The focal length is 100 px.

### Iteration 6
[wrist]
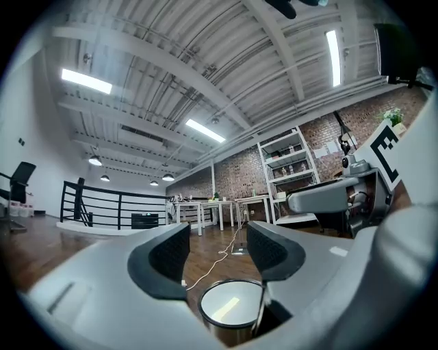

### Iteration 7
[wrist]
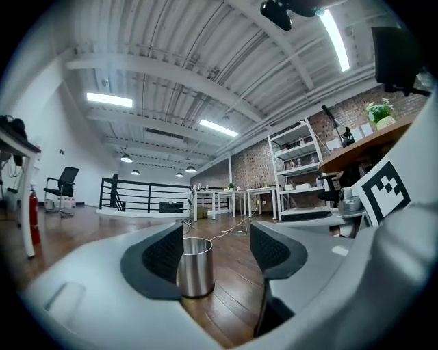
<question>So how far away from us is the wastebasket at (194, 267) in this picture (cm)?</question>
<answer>37</answer>
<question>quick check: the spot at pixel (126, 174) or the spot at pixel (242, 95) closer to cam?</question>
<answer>spot at pixel (242, 95)</answer>
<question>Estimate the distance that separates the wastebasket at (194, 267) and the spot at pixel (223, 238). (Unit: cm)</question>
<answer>101</answer>
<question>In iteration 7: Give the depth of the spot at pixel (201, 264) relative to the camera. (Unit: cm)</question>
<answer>39</answer>
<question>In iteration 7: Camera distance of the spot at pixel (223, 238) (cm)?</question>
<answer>125</answer>
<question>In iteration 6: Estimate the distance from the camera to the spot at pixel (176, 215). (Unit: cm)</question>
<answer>182</answer>
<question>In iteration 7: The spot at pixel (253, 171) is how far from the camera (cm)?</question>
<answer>336</answer>
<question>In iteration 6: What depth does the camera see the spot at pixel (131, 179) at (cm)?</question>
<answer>511</answer>
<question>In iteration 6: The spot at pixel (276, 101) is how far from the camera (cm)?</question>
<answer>221</answer>
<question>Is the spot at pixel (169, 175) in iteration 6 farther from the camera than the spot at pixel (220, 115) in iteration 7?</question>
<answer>yes</answer>
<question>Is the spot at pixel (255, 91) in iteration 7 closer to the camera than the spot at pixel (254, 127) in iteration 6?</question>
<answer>yes</answer>
